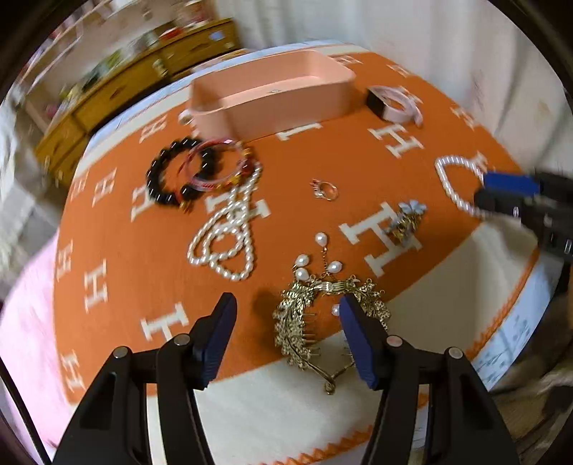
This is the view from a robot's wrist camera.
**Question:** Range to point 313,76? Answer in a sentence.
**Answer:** Its depth is about 255mm.

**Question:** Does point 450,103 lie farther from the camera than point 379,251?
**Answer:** yes

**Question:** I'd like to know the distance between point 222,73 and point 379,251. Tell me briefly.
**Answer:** roughly 291mm

